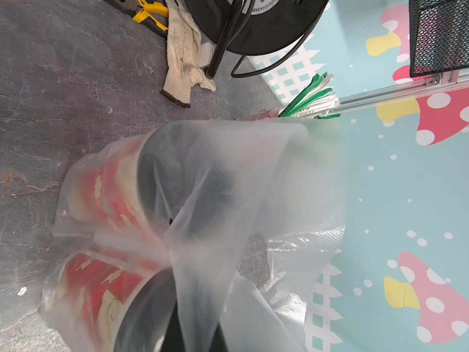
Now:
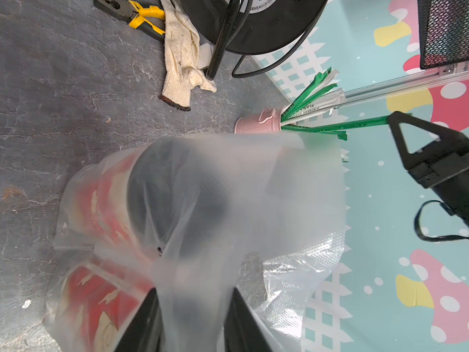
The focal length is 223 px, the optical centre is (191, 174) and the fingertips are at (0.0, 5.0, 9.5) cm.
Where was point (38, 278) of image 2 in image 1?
[35, 265]
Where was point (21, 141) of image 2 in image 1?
[23, 125]
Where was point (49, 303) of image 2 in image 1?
[45, 290]
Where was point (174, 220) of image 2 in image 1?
[186, 193]
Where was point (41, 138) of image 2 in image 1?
[43, 123]
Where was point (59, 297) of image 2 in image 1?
[56, 284]
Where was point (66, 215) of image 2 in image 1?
[66, 202]
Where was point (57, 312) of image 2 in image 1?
[54, 299]
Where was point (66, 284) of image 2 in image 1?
[64, 271]
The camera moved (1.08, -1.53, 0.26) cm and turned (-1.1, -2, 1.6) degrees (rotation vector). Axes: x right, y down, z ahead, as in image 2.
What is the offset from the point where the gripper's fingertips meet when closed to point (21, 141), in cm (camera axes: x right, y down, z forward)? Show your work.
Match in image 1: (23, 125)
Lens distortion: small, but non-square pixels can throw off triangulation
Estimated depth ≈ 24.2 cm
Right of the camera ≈ -18.5 cm
Down from the camera ≈ -3.3 cm
Offset = (right, down, depth) − fingertips = (-18.5, -3.3, 24.2) − (0.0, 5.0, 9.5) = (-18.5, -8.3, 14.7) cm
Would the fingertips close on that exact spot? no
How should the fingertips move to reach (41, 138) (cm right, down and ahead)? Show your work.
Match in image 1: (43, 123)
Lens distortion: small, but non-square pixels can throw off triangulation
Estimated depth ≈ 25.5 cm
Right of the camera ≈ -17.2 cm
Down from the camera ≈ -3.9 cm
Offset = (right, down, depth) − fingertips = (-17.2, -3.9, 25.5) − (0.0, 5.0, 9.5) = (-17.2, -8.9, 16.0) cm
Would the fingertips close on that exact spot? no
